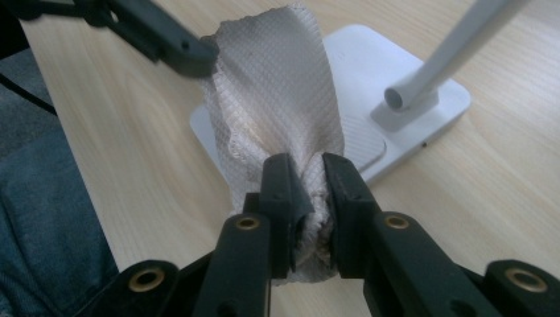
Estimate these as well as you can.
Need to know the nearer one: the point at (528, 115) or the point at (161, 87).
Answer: The point at (528, 115)
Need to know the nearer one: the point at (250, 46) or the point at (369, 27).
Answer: The point at (250, 46)
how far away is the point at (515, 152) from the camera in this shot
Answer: 190 mm
